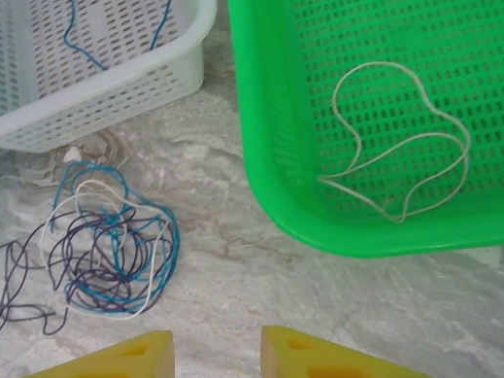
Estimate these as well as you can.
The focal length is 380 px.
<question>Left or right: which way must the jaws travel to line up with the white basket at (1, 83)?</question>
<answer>Left.</answer>
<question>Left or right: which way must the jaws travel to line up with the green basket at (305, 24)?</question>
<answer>Right.</answer>
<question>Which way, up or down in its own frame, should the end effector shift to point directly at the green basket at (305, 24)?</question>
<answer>Up.</answer>
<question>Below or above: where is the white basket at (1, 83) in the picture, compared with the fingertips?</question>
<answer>Above.</answer>
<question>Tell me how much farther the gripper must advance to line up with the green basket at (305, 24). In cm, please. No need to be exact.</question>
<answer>Approximately 32 cm.</answer>
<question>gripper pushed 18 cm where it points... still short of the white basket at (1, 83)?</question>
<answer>Yes.</answer>
